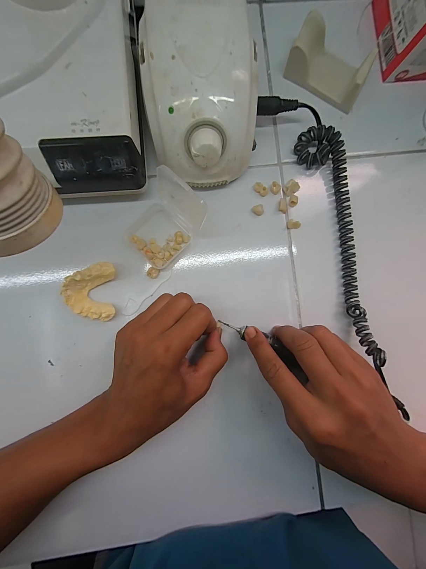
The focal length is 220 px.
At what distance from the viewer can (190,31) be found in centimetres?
16.7

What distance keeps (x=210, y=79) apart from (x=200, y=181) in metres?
0.079

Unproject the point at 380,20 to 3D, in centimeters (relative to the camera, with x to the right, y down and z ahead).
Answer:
(19.7, -31.0, 25.7)

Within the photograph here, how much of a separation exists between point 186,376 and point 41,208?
0.165m

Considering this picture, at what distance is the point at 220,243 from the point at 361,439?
0.208 metres

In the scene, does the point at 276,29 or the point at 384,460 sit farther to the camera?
the point at 276,29

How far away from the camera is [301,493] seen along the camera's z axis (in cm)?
25.2

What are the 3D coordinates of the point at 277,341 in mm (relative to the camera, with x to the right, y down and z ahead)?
(67, 59, 227)

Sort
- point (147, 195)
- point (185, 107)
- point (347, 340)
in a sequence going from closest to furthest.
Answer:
1. point (185, 107)
2. point (147, 195)
3. point (347, 340)

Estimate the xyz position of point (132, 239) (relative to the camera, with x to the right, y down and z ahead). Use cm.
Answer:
(-8.8, -4.9, 23.9)

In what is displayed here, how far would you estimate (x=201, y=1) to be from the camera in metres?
0.171

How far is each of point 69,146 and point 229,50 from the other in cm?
14.9

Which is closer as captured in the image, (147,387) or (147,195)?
(147,387)

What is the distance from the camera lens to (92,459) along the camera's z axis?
0.606 feet

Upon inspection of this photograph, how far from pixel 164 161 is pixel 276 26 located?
22.7cm

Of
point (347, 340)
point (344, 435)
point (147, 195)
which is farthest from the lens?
point (347, 340)

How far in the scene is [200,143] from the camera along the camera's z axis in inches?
7.27

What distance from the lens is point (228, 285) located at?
0.829 feet

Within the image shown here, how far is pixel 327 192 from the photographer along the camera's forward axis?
0.270 meters

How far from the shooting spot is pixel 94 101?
17.9cm

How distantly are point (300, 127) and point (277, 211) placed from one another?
10.1cm

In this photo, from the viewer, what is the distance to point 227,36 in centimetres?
17.1
